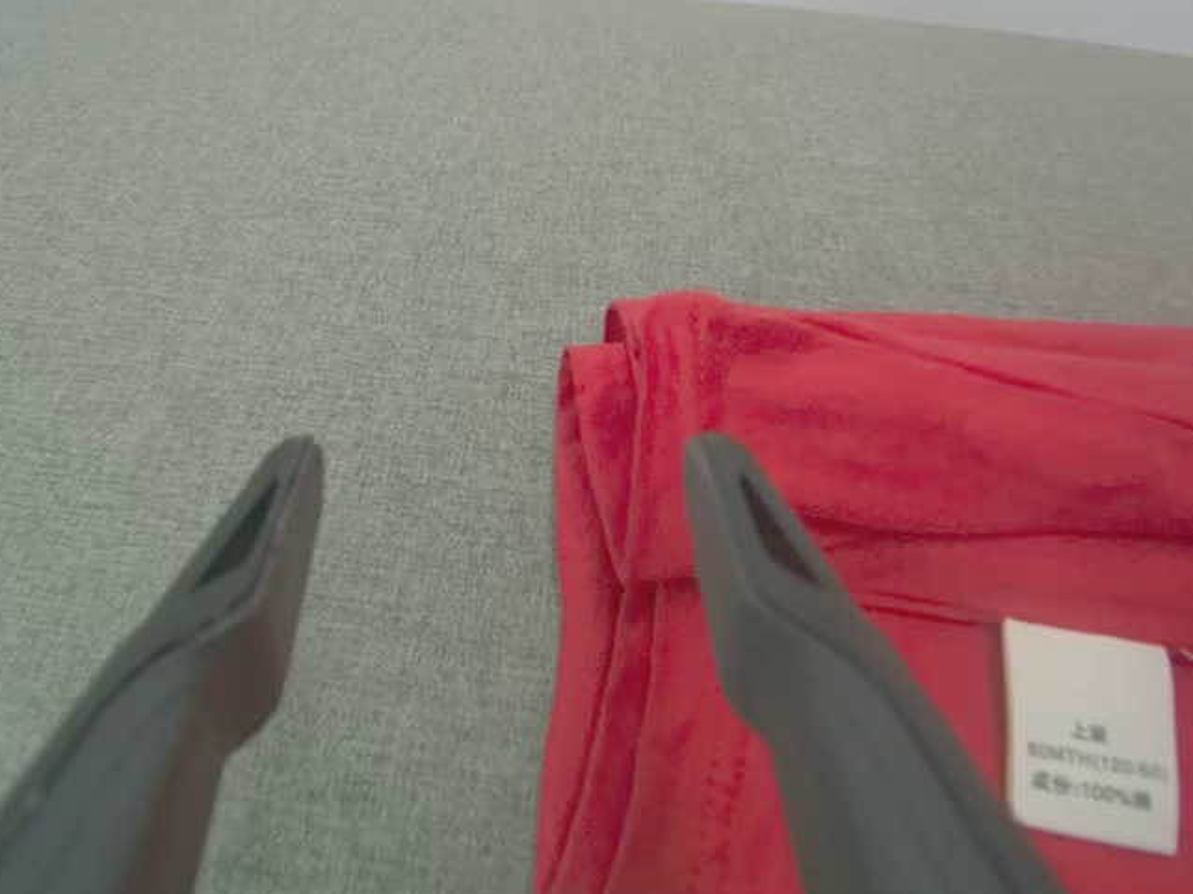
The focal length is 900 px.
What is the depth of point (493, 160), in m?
0.259
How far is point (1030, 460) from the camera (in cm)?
15.0
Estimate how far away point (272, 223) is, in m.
0.236
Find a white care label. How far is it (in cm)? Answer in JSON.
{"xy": [1091, 709], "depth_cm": 14.4}
